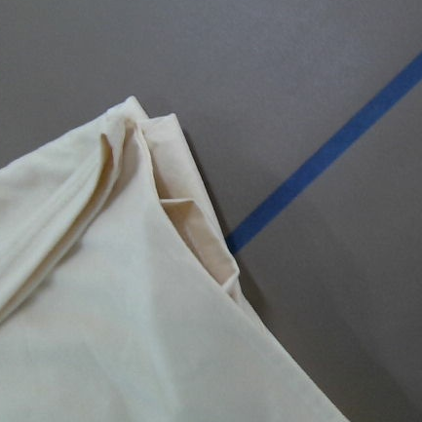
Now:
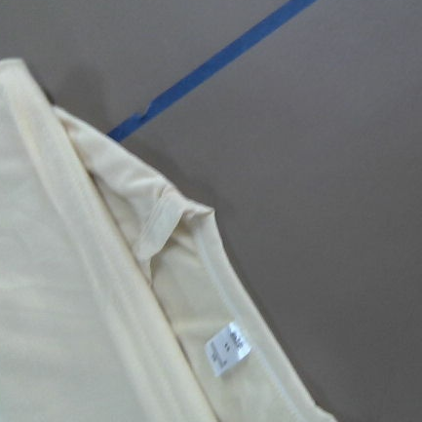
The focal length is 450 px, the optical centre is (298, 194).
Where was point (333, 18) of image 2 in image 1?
[348, 191]
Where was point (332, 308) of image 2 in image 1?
out of view
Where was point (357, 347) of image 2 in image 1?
out of view
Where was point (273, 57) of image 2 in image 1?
[282, 247]
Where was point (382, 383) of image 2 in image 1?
out of view
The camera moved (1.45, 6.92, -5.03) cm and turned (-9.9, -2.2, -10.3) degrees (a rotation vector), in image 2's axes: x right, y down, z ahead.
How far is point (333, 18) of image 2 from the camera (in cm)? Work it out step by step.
Match in image 1: (348, 191)
Lens distortion: small
Without the rotation = (348, 191) rotated by (9.9, 2.2, 10.3) degrees = (373, 123)
Disparity in y = 123 - 18 = 105 px
Pixels from centre = 123 - 194 = -71 px
Depth = (focal length * move down - pixels from centre * move ahead) / disparity = (450 * 6.92 - (-71) * (-5.03)) / 105 = (3114 - 357.13) / 105 = 2756.87 / 105 = 26.3 cm
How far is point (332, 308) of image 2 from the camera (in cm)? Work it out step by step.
Match in image 1: out of view, so can't triangulate
Depth by eye ≈ 25.5 cm
